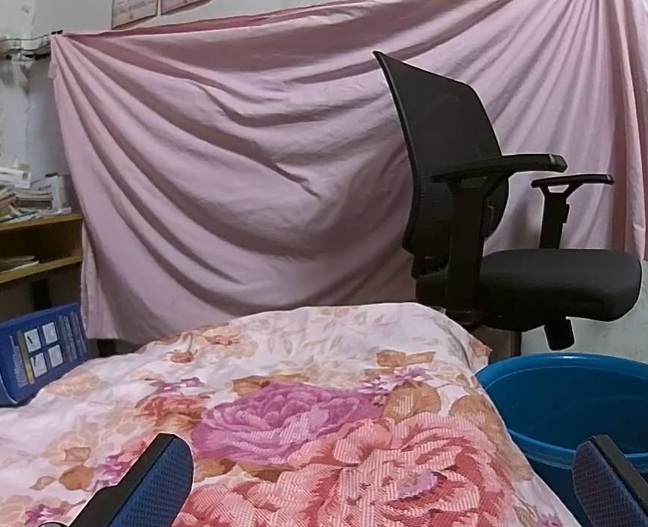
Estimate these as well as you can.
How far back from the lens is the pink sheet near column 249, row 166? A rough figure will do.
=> 1293 mm.
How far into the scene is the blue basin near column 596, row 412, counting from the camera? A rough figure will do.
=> 474 mm.
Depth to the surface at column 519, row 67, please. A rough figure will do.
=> 1160 mm.
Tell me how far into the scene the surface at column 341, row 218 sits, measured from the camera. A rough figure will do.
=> 1265 mm.
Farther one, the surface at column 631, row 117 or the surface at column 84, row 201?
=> The surface at column 84, row 201.
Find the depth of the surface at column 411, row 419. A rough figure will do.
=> 290 mm.
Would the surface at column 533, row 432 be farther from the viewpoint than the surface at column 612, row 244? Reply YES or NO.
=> NO.
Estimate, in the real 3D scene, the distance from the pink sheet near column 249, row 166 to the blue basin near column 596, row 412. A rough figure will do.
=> 1093 mm.
